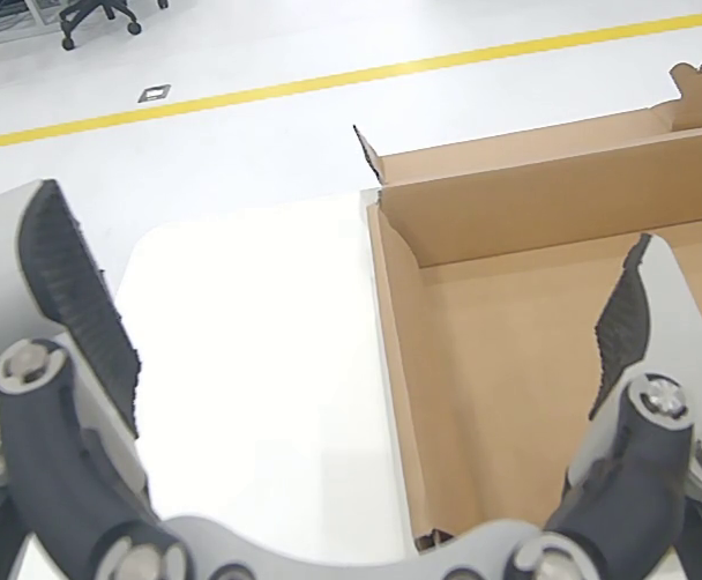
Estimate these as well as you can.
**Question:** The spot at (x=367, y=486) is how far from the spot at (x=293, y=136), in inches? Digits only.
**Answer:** 64.2

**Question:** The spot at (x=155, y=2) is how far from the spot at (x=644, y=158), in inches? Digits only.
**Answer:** 128.4

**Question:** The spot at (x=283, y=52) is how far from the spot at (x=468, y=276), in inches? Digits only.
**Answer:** 84.1

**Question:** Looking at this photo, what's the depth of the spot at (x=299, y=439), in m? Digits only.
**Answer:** 0.348

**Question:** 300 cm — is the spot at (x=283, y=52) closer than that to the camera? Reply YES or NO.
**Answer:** YES

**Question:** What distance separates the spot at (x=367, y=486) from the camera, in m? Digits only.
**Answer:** 0.323

